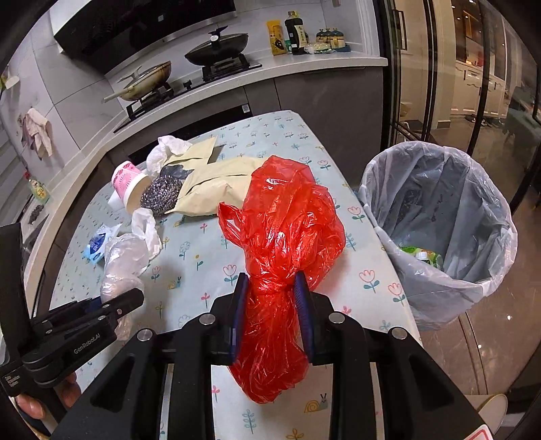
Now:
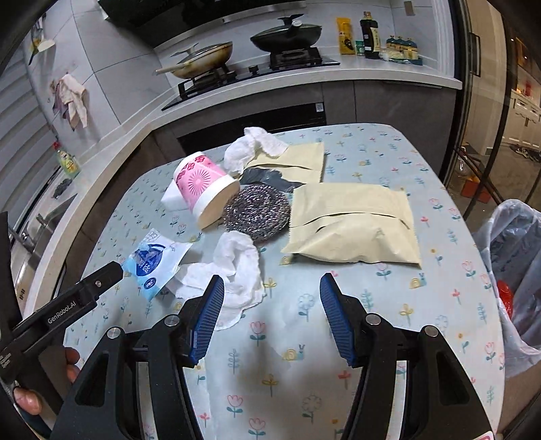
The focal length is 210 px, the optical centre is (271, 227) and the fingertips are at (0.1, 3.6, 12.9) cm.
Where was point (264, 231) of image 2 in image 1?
[161, 205]
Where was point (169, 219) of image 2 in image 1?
[114, 216]
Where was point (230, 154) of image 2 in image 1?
[150, 159]
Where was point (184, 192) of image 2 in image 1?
[118, 191]
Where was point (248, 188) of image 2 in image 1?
[155, 180]
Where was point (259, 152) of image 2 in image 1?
[170, 154]
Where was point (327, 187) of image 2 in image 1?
[205, 167]
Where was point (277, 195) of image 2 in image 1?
[170, 179]
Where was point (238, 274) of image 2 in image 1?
[146, 237]
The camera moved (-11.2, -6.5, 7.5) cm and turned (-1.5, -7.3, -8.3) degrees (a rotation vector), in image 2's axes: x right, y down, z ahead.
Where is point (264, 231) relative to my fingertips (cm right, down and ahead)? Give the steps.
Match in image 1: (161, 205)
Lens distortion: too large to triangulate
Depth by eye ≈ 21.9 cm
Right of the camera = (x − centre x) × depth ÷ focal length = (264 − 271) × 21.9 ÷ 210 = -0.7 cm
Down from the camera = (y − centre y) × depth ÷ focal length = (231 − 227) × 21.9 ÷ 210 = 0.4 cm
From the fingertips = (right, down, depth) − fingertips = (-0.7, 0.4, 21.9) − (0.1, 3.6, 12.9) = (-0.8, -3.2, 9.0) cm
Would closing now pinch that exact spot? no
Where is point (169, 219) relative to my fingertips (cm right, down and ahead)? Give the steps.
Match in image 1: (114, 216)
Lens distortion: too large to triangulate
Depth by eye ≈ 32.4 cm
Right of the camera ≈ -17.3 cm
Down from the camera ≈ -1.4 cm
From the fingertips = (right, down, depth) − fingertips = (-17.3, -1.4, 32.4) − (0.1, 3.6, 12.9) = (-17.4, -5.0, 19.5) cm
Would closing now pinch that exact spot? no
